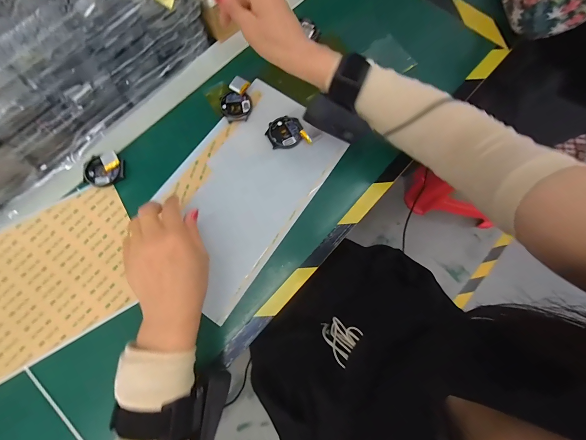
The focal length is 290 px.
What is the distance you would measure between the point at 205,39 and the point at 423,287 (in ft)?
1.677

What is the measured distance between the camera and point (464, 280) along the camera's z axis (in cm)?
110.8

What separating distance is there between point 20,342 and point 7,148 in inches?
8.54

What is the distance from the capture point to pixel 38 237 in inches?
14.24

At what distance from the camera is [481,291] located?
108.4 centimetres

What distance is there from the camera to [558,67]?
0.580 meters

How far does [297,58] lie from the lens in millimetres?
318

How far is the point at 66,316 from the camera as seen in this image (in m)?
0.338

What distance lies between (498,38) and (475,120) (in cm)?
26.6

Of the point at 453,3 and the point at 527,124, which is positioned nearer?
the point at 453,3

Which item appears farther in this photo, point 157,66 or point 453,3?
point 453,3

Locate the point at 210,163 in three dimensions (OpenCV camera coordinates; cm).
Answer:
(-11.0, -7.6, 39.5)

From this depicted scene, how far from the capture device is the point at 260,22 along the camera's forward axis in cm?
30.8

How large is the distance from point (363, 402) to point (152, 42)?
53.0 cm

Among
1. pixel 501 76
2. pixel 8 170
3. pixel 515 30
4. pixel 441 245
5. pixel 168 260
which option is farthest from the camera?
pixel 441 245

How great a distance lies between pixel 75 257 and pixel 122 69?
244mm

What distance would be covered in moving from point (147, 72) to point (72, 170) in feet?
0.556

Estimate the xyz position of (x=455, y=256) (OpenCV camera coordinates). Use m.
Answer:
(0.614, 0.137, 1.108)

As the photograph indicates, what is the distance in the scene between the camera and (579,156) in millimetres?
754

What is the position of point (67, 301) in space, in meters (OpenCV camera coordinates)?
(-0.264, 0.095, 0.342)

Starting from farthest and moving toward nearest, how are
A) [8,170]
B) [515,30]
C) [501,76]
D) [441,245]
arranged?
1. [441,245]
2. [501,76]
3. [515,30]
4. [8,170]

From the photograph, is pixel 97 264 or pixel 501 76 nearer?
pixel 97 264

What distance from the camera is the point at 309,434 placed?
0.403 metres
